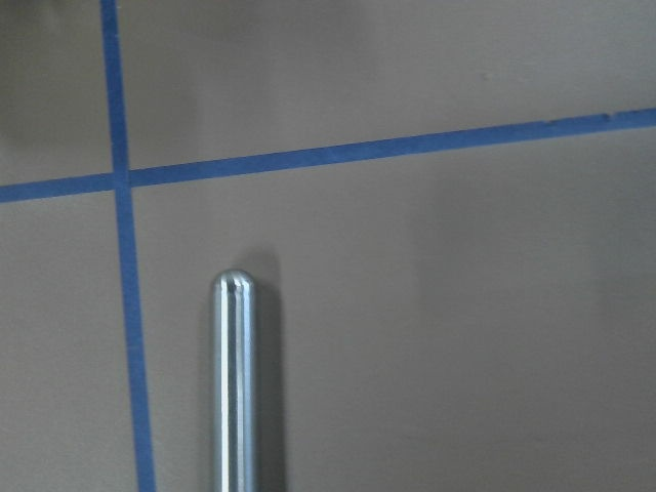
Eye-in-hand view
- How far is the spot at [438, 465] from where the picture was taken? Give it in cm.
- 24.4 cm.
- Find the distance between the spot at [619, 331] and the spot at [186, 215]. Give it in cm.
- 23.6 cm.
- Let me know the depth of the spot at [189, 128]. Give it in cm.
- 26.7 cm.
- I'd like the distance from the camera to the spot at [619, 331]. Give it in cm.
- 24.2 cm.
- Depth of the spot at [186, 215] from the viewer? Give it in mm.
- 264 mm.
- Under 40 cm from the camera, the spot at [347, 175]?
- Yes.
